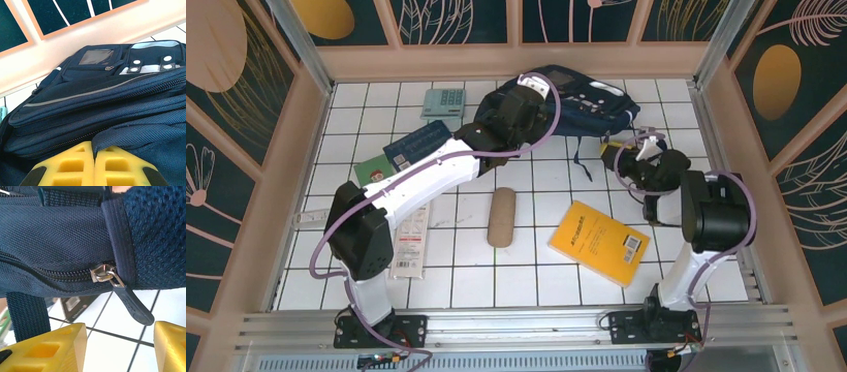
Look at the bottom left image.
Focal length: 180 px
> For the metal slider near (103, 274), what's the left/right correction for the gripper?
Left by 0.8 cm.
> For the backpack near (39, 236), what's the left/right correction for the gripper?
Left by 3.5 cm.
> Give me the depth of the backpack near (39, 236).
Approximately 7.5 cm.
